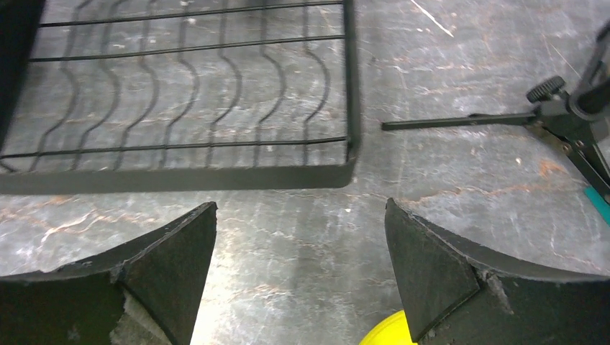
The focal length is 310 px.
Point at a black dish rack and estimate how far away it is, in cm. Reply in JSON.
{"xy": [191, 95], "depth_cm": 27.4}
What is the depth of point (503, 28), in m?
0.267
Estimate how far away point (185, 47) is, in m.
0.290
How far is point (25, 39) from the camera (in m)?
0.298
